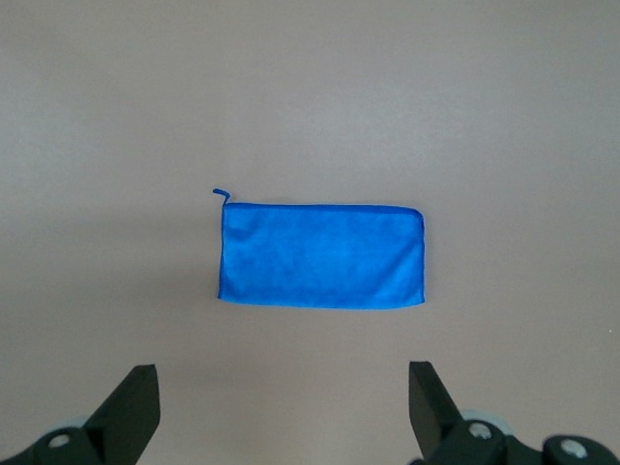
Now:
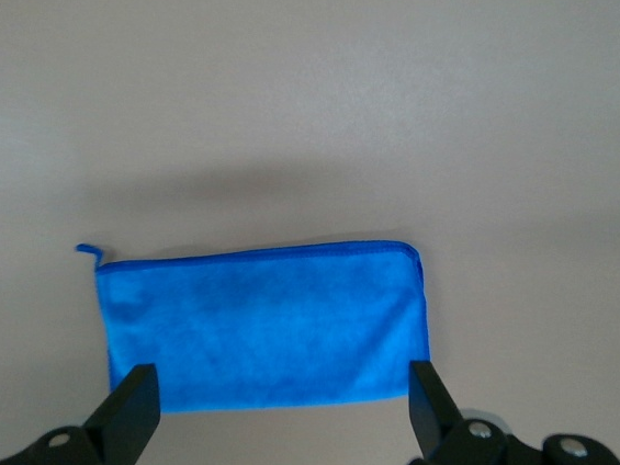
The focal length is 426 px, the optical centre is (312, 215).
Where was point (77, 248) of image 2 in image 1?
[213, 191]
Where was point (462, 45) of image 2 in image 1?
[459, 96]
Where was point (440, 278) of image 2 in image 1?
[434, 234]
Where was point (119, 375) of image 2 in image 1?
[225, 276]
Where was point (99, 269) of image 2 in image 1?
[225, 205]
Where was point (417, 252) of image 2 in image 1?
[422, 215]
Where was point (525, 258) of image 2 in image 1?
[486, 227]
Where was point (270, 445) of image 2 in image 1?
[315, 335]
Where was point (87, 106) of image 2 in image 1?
[235, 106]
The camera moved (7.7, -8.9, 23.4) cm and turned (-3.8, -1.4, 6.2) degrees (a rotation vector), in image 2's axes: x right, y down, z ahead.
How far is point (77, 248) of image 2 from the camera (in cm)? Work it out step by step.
Match in image 1: (213, 191)
Lens distortion: small
With the camera's turn undone = (213, 191) rotated by (3.8, 1.4, -6.2) degrees = (220, 173)
Parallax in x = 220 − 77 = 143 px
Pixels from centre = 220 − 312 = -92 px
Depth = (focal length × move right − pixels from centre × move ahead) / parallax = (426 × 7.7 − (-92) × 23.4) / 143 = (3280.2 − (-2152.8)) / 143 = 5433 / 143 = 38.0 cm
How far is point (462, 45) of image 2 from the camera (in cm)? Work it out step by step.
Match in image 1: (459, 96)
Lens distortion: small
With the camera's turn undone = (459, 96) rotated by (3.8, 1.4, -6.2) degrees = (458, 47)
Parallax in x = 458 − 462 = -4 px, too small to triangulate
Depth ≈ 34.3 cm
